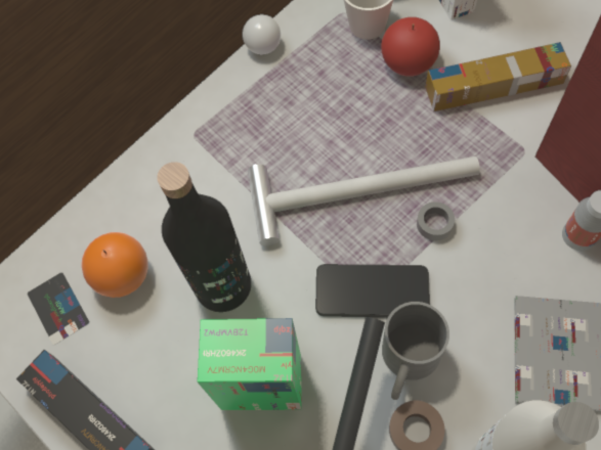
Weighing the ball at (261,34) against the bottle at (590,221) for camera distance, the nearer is the bottle.
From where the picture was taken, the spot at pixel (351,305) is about 0.924 meters away.
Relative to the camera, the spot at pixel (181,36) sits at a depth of 1.393 meters.
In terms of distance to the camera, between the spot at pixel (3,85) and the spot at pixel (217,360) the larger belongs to the spot at pixel (3,85).
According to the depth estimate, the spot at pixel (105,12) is 1.196 meters from the camera.
